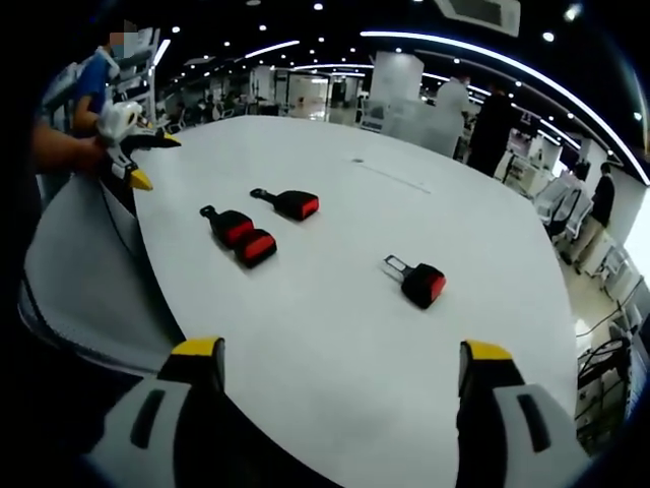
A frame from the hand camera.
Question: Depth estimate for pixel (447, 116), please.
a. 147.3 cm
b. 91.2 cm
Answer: b. 91.2 cm

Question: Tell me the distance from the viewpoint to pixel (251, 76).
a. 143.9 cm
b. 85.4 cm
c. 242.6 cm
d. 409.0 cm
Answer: d. 409.0 cm

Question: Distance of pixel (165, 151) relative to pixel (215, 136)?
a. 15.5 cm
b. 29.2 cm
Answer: b. 29.2 cm

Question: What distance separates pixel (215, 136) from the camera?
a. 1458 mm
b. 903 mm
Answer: b. 903 mm

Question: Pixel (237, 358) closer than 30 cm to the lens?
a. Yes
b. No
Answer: a. Yes

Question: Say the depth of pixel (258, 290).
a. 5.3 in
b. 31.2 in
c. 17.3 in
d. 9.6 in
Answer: d. 9.6 in

